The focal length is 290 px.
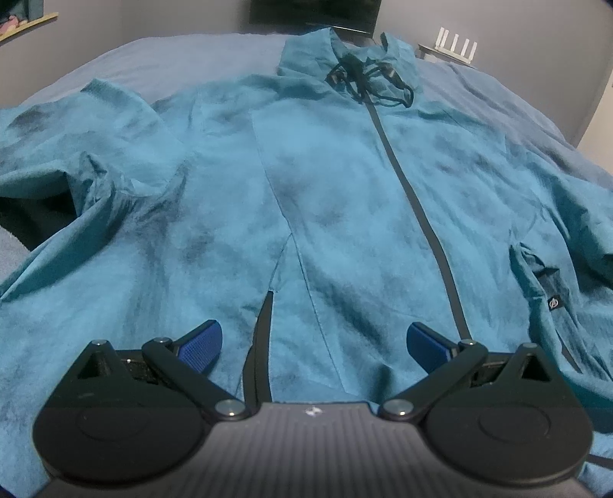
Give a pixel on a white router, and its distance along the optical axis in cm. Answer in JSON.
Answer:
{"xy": [456, 42], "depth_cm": 120.7}

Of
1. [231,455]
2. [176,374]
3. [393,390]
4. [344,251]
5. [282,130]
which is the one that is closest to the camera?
[231,455]

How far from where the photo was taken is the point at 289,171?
0.29m

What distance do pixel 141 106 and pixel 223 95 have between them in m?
0.13

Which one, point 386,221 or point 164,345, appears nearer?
point 164,345

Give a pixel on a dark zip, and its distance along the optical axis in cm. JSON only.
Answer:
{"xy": [418, 207], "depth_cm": 29.5}

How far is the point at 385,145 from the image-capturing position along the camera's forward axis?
1.182 feet

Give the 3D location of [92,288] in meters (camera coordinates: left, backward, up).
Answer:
(0.112, -0.110, -0.018)

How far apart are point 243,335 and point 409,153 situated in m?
0.32

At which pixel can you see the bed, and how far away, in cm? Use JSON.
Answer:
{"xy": [161, 58], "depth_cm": 50.8}

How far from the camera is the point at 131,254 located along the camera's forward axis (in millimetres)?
151

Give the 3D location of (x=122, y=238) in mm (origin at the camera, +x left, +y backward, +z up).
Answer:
(126, -156, 10)

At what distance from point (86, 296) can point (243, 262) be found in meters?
0.12

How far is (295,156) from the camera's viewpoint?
0.31 meters

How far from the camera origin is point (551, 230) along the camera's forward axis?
28.8 centimetres

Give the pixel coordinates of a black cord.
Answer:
(368, 81)

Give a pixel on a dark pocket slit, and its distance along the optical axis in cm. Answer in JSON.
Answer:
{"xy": [264, 330], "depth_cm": 19.0}

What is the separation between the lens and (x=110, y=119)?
9.71 inches

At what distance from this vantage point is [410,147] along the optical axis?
0.37 meters

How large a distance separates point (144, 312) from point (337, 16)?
5.859ft

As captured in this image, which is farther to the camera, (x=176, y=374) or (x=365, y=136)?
(x=365, y=136)

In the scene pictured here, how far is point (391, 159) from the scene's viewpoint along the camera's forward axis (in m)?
0.34

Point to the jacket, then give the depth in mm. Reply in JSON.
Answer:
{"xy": [326, 199], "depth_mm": 277}
